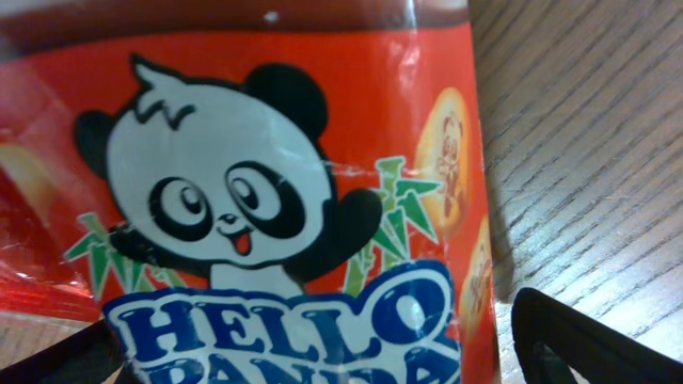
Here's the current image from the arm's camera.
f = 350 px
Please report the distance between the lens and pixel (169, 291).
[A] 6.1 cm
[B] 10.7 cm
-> [A] 6.1 cm
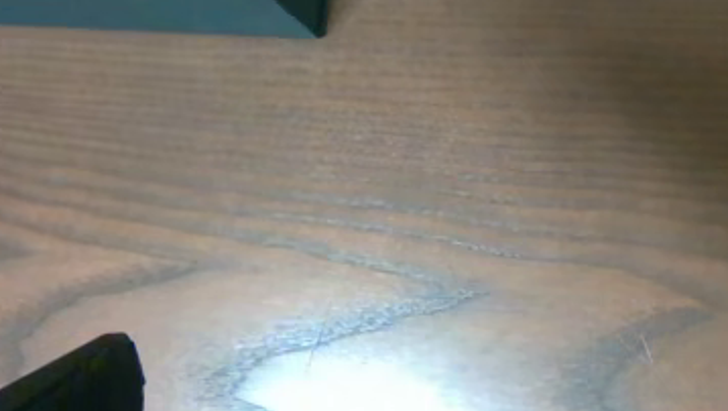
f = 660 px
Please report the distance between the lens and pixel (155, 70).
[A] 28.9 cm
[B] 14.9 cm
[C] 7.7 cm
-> [A] 28.9 cm
